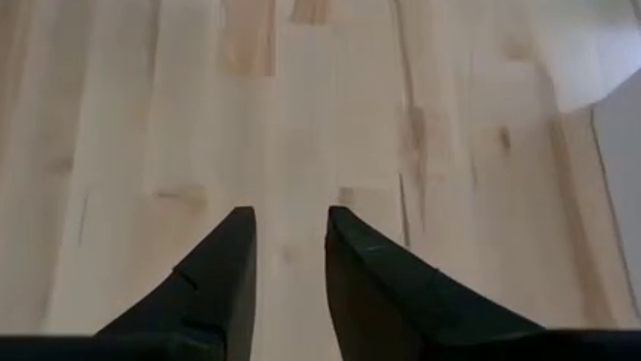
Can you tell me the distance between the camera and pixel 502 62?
0.40 meters

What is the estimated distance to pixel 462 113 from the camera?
0.38 metres

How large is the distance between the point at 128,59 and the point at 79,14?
0.05 meters

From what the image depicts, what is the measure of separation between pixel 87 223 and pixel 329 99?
18.6cm

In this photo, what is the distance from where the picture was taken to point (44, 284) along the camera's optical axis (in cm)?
28.0

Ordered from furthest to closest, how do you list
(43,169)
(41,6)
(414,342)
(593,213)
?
(593,213) > (41,6) > (43,169) > (414,342)

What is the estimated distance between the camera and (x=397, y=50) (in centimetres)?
38.5

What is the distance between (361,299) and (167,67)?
0.971 ft

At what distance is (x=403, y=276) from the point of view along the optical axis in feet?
0.25

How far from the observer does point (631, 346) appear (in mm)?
40

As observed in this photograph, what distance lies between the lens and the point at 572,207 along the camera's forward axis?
14.88 inches

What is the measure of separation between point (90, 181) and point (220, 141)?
8.9 centimetres

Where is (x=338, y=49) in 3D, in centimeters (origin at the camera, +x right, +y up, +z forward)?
(1.3, 9.9, 37.3)

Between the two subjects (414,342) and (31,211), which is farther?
(31,211)

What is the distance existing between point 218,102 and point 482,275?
212 mm

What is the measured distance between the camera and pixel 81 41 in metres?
0.33

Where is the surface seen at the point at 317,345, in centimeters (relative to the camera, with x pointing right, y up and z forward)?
(-0.3, -10.0, 30.9)

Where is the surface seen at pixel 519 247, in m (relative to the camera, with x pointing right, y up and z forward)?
(0.133, -0.045, 0.359)

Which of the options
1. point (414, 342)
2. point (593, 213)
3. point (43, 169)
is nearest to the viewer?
point (414, 342)

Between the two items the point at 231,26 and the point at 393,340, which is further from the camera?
the point at 231,26

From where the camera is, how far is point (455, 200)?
14.13 inches

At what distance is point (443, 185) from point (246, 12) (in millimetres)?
192

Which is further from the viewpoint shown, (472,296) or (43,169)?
(43,169)
